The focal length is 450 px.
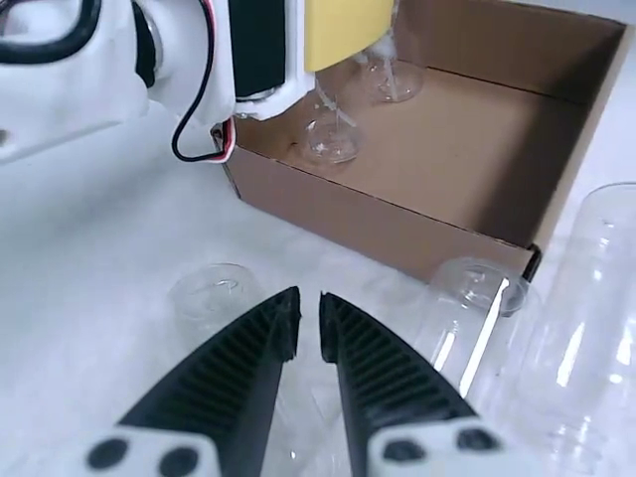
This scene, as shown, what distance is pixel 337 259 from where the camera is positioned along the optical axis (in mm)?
226

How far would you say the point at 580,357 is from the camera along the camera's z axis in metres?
0.188

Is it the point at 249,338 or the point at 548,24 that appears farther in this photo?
the point at 548,24

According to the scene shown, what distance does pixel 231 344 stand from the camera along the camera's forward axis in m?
0.109

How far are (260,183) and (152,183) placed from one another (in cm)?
8.8

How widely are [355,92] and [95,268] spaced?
185 mm

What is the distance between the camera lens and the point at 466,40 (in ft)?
0.872

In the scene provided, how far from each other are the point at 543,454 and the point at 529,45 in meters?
0.207

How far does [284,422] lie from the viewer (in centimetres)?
18.5

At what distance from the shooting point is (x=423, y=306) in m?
0.207

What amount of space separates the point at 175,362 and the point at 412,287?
114 mm

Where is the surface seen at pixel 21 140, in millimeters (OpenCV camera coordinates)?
(-73, -23, 107)

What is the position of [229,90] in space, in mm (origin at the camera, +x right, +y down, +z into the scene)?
(-30, -46, 138)

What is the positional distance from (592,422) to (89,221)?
26.3 centimetres

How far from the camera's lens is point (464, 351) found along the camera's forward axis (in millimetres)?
191

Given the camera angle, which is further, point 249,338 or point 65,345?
point 65,345

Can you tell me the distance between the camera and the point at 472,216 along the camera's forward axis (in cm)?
22.9

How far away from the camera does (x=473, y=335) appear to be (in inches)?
7.64

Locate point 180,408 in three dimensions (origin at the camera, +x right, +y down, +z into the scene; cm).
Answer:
(-2.8, 3.3, 8.6)

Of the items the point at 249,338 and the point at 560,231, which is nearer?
the point at 249,338

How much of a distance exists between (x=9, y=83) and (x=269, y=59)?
73 mm
